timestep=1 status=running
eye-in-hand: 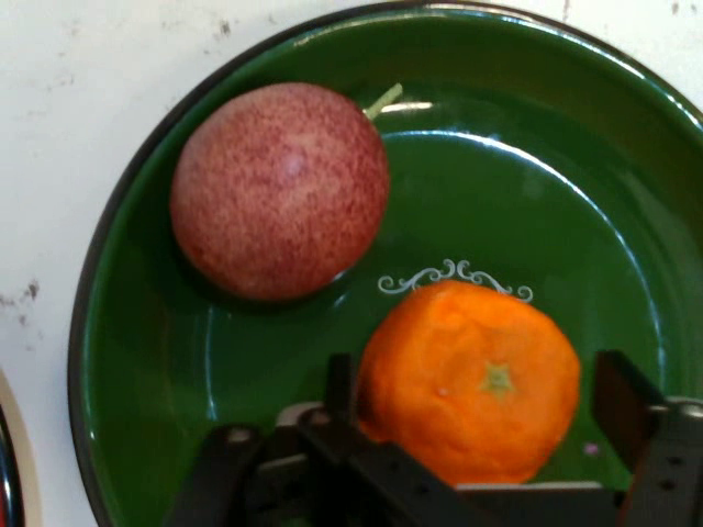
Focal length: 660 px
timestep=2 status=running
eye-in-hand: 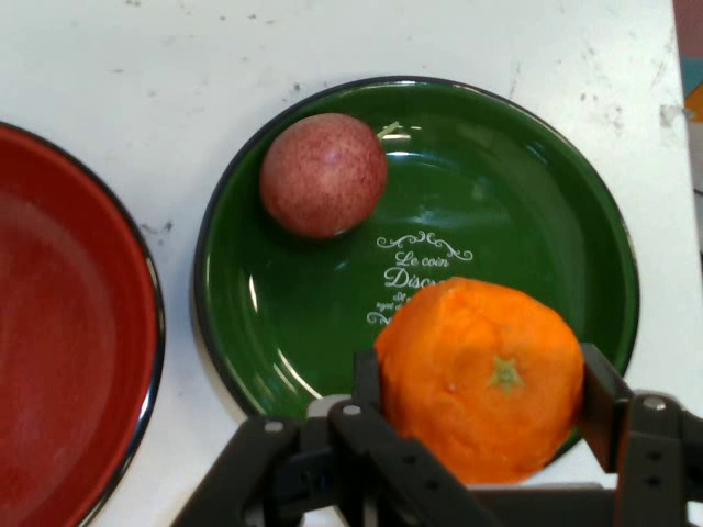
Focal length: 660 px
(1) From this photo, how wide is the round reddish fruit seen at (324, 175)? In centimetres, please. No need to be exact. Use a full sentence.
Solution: The round reddish fruit seen at (324, 175) has a width of 6 cm.
